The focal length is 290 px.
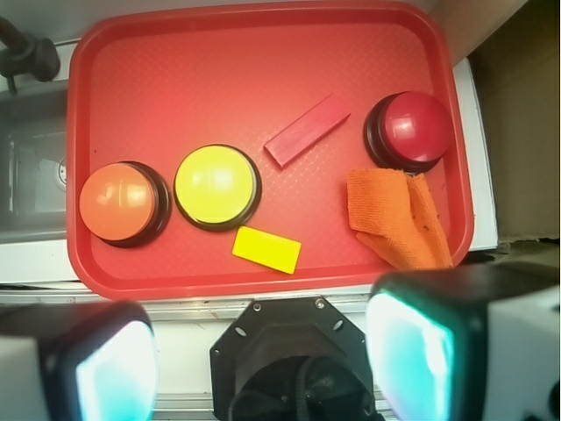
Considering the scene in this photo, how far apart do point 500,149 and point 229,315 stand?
35.2 cm

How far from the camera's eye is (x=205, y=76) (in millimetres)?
315

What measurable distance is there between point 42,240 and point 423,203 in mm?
402

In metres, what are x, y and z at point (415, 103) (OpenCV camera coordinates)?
(0.143, -0.107, 0.270)

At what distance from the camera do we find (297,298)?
290 millimetres

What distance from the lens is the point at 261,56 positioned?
0.314m

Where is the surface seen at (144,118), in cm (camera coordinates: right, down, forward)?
(-13.4, -10.5, 31.1)

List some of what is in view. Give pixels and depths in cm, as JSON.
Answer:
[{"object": "orange-domed button", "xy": [124, 201], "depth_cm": 26.9}, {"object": "red button", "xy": [409, 128], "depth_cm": 26.9}, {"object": "small flat red block", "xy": [307, 130], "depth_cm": 29.6}, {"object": "red tray", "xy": [175, 80], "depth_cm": 31.5}, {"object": "yellow-domed button", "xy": [215, 186], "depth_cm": 28.0}, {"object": "yellow wedge", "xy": [267, 250], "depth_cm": 29.6}]

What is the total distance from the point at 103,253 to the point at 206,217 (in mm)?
123

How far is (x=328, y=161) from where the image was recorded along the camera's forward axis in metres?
0.306

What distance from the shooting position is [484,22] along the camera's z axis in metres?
0.246

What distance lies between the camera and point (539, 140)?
0.853 ft

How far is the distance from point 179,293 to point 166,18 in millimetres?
296

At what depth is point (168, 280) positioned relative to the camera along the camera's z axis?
30.0 cm

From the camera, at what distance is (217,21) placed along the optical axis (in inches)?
12.17
